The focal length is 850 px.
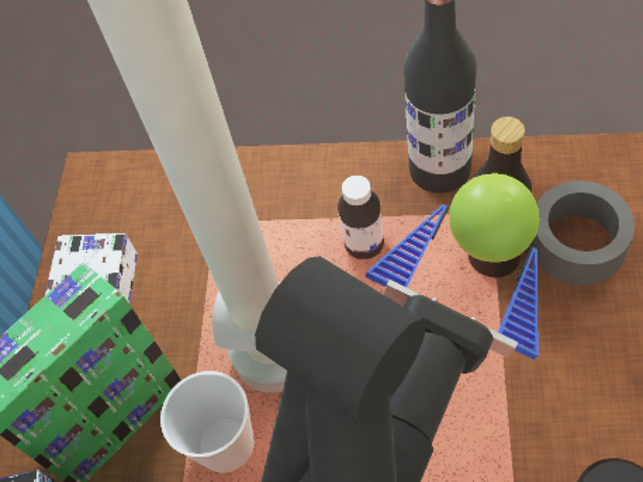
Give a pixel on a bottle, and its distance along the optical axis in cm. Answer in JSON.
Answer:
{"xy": [360, 218], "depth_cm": 91.1}

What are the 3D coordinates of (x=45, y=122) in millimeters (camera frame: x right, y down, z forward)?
(-694, -298, 2160)

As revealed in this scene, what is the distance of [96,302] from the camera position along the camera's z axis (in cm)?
75.4

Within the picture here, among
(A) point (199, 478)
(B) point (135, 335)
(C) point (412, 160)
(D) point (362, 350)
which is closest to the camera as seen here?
(D) point (362, 350)

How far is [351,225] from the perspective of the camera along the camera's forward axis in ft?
3.026

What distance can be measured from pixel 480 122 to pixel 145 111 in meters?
1.540

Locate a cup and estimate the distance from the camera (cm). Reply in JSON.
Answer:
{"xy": [208, 420], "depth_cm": 89.2}

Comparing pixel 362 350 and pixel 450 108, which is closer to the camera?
pixel 362 350

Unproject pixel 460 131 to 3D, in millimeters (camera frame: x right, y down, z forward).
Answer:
(153, -120, 923)

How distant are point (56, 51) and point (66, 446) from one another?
1.692m

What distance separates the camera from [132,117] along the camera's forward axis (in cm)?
213.6

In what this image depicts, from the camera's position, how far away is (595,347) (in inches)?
35.24

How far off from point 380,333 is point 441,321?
0.150m

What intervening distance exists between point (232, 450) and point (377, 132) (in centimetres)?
131.4

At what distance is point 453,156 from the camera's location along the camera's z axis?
957mm

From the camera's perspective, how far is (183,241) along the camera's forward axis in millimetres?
1026

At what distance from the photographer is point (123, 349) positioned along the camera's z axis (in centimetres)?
80.2

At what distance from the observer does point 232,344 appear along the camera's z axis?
2.762ft
